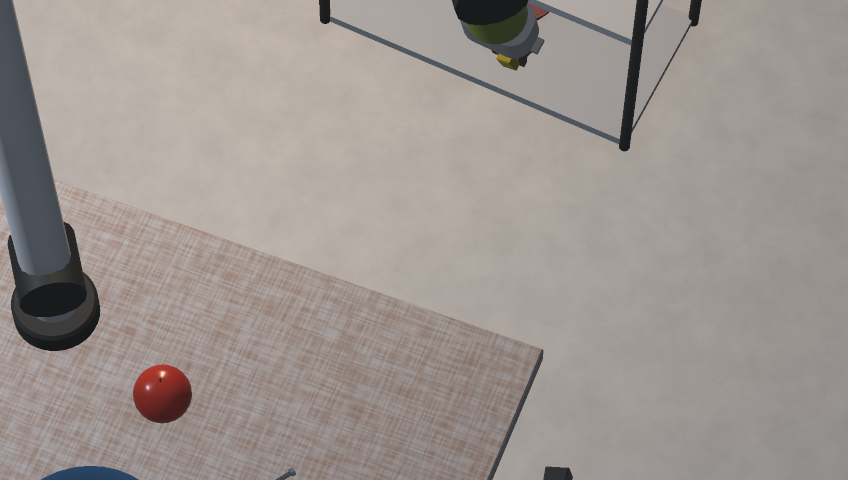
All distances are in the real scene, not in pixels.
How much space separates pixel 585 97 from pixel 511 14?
1.695 m

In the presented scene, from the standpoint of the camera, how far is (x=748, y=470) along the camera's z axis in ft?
14.191

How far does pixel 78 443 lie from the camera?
11.091ft

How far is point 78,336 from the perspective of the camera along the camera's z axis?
134.83 inches

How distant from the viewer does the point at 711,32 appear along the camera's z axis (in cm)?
471.4

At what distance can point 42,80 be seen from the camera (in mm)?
4661

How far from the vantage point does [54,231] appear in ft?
10.675

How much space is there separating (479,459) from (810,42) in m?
1.558

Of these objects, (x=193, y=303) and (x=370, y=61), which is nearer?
(x=193, y=303)

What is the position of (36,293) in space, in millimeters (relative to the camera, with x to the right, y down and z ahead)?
(-445, 61, 3325)

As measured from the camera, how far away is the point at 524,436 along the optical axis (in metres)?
4.351

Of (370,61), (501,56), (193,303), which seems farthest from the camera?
(370,61)

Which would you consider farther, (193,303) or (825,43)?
(825,43)

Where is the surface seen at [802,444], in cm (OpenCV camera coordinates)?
(56.9, 30.7, 434.7)

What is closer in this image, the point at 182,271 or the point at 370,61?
the point at 182,271

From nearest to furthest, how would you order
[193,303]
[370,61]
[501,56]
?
[501,56], [193,303], [370,61]

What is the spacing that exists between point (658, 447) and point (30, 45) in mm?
1224

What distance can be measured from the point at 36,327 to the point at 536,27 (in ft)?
2.435

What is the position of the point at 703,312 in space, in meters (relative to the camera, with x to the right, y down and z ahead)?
(0.431, 0.112, 4.458)

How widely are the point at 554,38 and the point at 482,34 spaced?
5.433 feet

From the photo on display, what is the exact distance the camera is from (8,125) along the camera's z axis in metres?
3.037

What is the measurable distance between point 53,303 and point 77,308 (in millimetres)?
78

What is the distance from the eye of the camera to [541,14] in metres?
4.639
